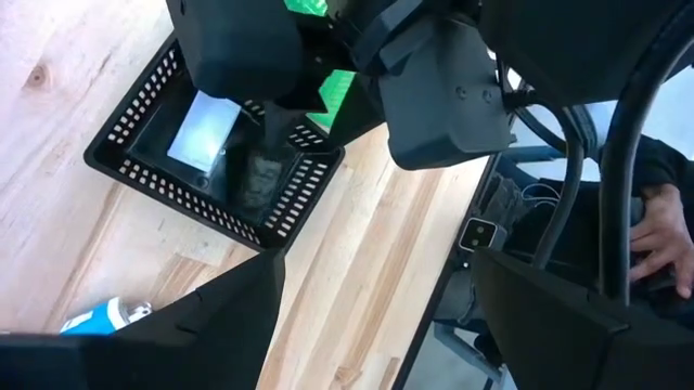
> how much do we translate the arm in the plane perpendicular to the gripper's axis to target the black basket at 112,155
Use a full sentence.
The sideways and vertical offset from the gripper's axis to the black basket at 112,155 is 17.6 cm to the left and 0.1 cm up.
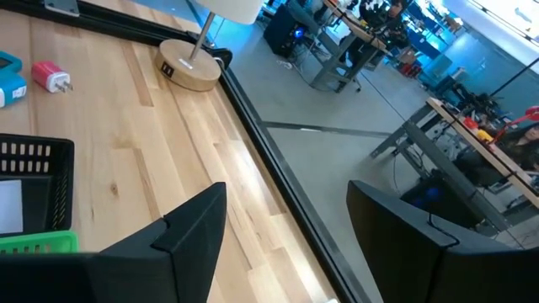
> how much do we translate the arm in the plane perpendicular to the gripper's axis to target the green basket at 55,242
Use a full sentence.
The sideways and vertical offset from the gripper's axis to the green basket at 55,242 is 20.0 cm to the left and 10.7 cm down.
